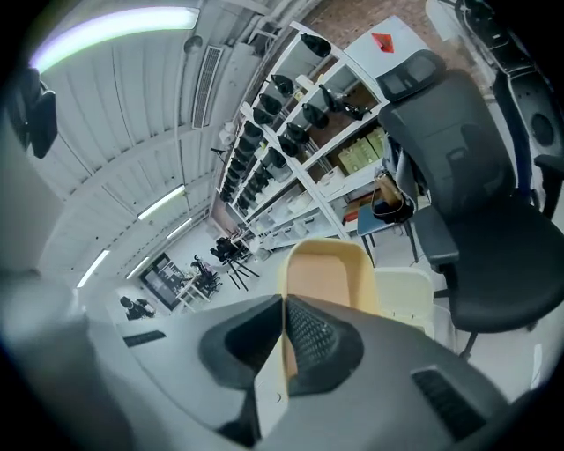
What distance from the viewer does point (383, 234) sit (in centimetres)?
118.2

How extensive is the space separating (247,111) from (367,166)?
55.57 inches

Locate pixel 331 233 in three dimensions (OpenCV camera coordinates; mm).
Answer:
(608, 90, 1637)

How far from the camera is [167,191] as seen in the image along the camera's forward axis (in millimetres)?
2684

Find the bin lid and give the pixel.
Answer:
[407, 296]

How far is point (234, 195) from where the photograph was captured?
8.372 feet

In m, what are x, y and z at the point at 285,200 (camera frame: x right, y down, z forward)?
(0.012, -0.391, 1.925)

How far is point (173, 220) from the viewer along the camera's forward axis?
4.103 metres

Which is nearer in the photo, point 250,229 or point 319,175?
point 319,175

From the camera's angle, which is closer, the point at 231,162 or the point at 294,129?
the point at 294,129

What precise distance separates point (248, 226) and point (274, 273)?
125.1cm

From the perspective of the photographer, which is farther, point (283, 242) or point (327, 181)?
point (283, 242)

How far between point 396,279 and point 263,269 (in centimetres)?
260.0

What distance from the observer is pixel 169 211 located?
3510 mm

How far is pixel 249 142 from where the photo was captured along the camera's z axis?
143.1 cm

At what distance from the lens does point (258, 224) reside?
8.310 ft

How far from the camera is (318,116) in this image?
0.850 m

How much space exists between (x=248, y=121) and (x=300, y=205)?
118.2cm

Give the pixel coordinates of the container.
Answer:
[324,274]
